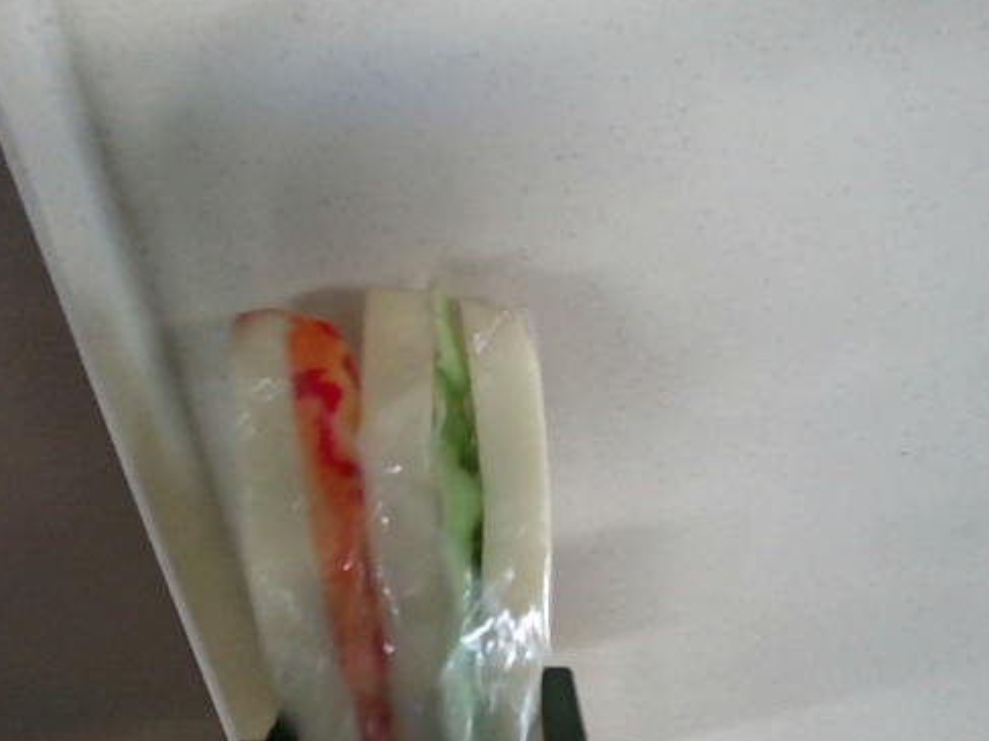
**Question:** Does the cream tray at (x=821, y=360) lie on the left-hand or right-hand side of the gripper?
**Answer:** right

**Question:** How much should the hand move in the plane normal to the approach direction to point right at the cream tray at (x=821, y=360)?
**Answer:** right by 79 mm and up by 70 mm

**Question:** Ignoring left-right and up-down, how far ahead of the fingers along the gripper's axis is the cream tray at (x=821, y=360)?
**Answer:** 12 mm

